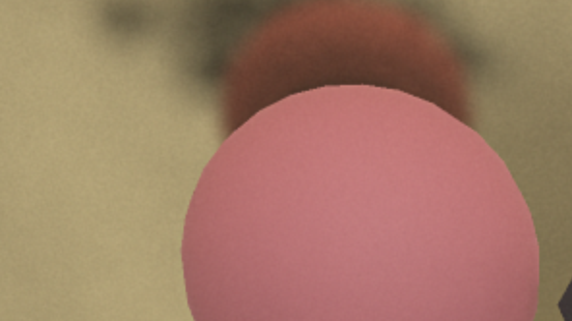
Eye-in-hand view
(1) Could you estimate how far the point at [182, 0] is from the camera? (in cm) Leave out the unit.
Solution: 15.1
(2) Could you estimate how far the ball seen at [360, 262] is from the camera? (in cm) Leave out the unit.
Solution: 11.2
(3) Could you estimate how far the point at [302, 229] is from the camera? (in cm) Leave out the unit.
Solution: 11.4
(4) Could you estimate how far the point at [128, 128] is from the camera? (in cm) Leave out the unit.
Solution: 16.3
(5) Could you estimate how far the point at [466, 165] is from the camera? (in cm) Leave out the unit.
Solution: 12.1
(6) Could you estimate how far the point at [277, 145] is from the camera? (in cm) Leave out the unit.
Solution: 12.2
